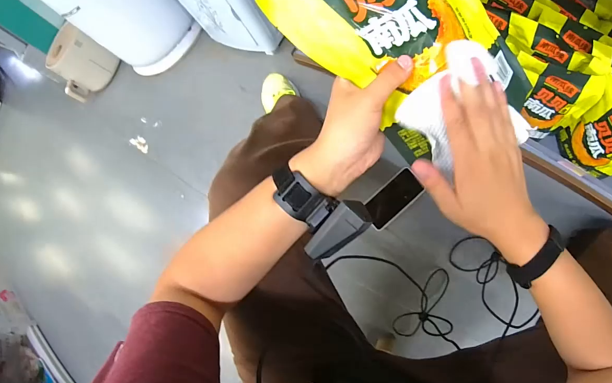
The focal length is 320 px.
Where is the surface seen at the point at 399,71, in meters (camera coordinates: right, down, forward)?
(0.080, -0.106, 0.259)

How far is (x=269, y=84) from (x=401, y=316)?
0.681 meters

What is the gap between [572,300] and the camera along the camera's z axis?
0.217m

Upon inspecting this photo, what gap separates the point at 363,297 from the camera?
73.6 cm

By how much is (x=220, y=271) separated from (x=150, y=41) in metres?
1.109

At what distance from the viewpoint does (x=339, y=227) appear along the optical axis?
294mm

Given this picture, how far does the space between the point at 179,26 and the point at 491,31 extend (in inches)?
42.64

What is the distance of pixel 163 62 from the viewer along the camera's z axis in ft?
3.348

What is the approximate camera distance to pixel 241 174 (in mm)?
401

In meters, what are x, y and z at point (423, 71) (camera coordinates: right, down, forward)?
(0.106, -0.111, 0.268)

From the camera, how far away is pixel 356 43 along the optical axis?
26.8 cm

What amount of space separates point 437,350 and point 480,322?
12.7cm

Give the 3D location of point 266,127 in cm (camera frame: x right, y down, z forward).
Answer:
(-7.1, -11.1, 55.4)

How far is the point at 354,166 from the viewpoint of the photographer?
0.991ft

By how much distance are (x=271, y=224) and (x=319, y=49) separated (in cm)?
17.0

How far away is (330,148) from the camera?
28.8 cm

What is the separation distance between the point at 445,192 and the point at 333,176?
0.343 ft

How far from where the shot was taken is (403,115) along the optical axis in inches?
10.81
